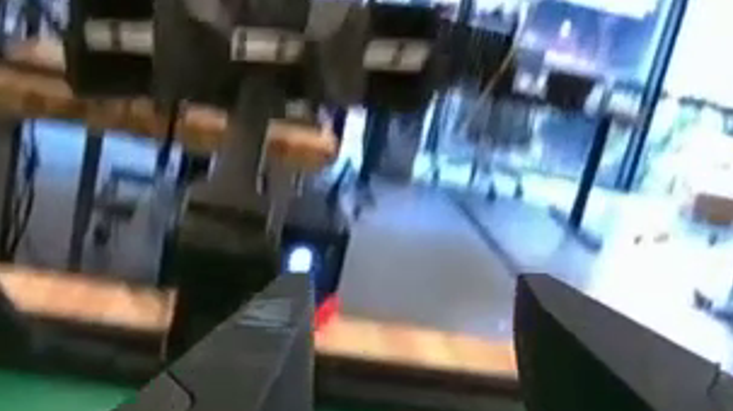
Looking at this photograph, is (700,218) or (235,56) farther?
(700,218)

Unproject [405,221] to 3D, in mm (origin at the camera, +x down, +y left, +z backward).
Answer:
(78, -198, -4086)

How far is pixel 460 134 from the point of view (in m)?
4.219

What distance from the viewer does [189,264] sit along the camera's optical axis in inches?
23.40

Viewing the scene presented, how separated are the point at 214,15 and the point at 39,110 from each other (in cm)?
126.5

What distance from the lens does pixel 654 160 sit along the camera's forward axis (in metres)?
4.278

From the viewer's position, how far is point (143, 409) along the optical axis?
0.068 m

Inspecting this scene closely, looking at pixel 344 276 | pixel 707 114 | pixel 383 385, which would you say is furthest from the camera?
pixel 707 114

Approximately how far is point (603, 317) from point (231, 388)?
43mm

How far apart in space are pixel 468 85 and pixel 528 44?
384 millimetres

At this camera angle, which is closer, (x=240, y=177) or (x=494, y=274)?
(x=240, y=177)

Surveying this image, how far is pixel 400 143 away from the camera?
4229 millimetres

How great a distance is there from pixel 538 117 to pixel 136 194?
7.252 feet

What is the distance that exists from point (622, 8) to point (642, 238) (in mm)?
1337

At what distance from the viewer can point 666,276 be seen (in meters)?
4.150

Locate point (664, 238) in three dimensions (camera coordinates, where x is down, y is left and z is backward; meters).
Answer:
(0.182, -1.683, -4.464)

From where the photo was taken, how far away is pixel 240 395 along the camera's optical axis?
2.78 inches

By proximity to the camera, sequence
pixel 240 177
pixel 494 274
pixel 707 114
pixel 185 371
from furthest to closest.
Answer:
pixel 707 114 > pixel 494 274 > pixel 240 177 > pixel 185 371

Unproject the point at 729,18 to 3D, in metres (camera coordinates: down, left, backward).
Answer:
(-0.985, -1.902, -4.091)

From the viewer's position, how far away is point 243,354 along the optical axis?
7.9 centimetres

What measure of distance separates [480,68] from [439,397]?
137.94 inches

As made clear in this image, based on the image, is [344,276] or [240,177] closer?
[240,177]

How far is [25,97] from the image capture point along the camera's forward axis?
4.896 ft
